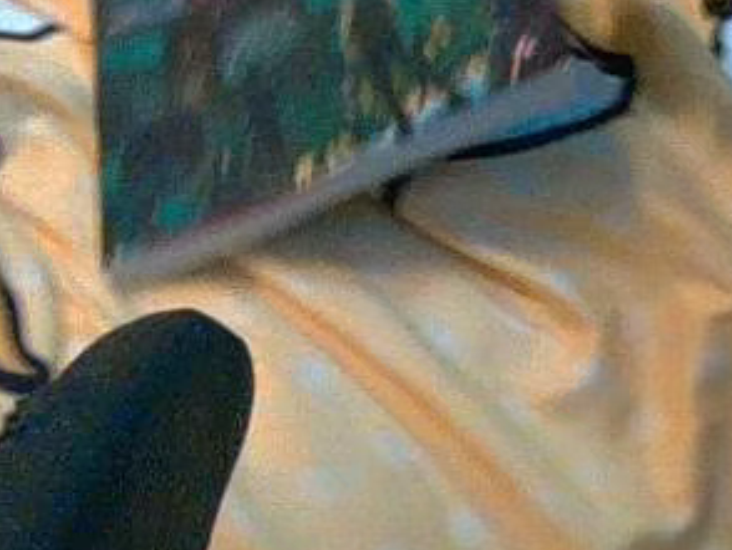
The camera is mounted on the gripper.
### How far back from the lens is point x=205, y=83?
299 millimetres.

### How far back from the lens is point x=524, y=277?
298 millimetres.

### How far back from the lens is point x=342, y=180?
267 millimetres.

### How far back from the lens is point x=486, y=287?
299 millimetres.

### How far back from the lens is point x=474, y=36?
251 millimetres.

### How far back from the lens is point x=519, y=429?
289 millimetres.

